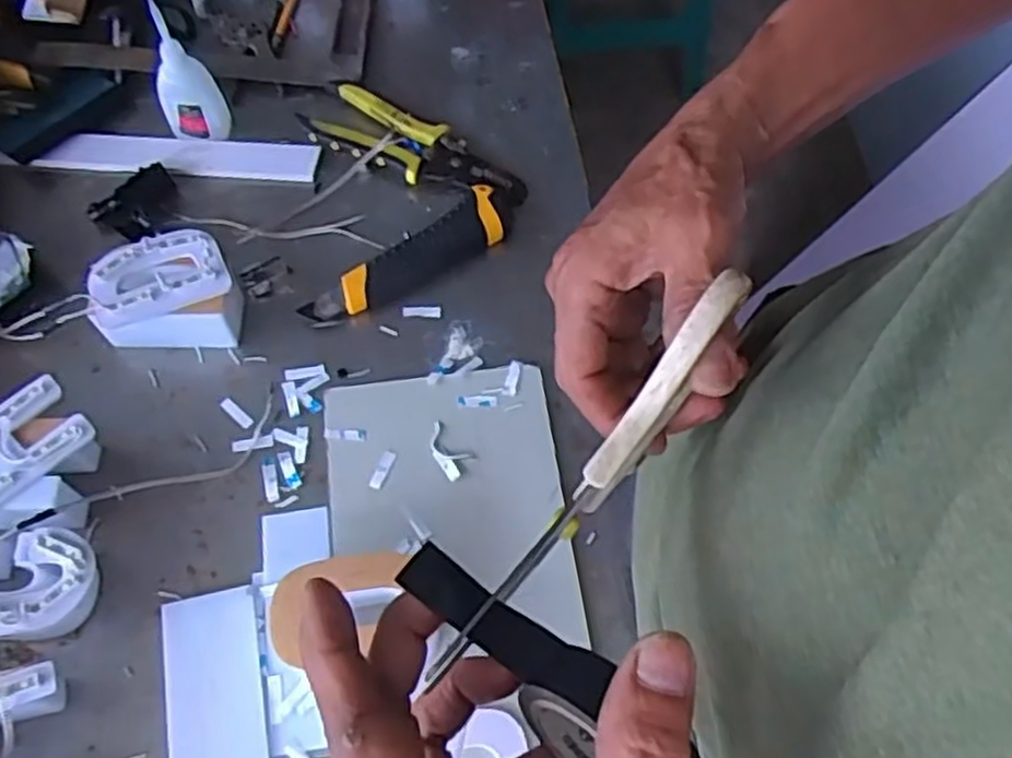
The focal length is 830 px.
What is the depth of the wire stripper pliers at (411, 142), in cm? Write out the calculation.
Edge pixels: (319, 119), (515, 206)
Real size across the view ≈ 15.9 cm
Size in the image = sqrt((515 - 319)^2 + (206 - 119)^2) = 214 px
Distance from the camera = focal length * real size / size in the image = 830 * 15.9 / 214 = 61.7 cm
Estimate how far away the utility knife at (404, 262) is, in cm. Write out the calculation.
Edge pixels: (316, 322), (507, 194)
Real size across the view ≈ 15.9 cm
Size in the image = sqrt((507 - 316)^2 + (322 - 194)^2) = 230 px
Distance from the camera = focal length * real size / size in the image = 830 * 15.9 / 230 = 57.4 cm
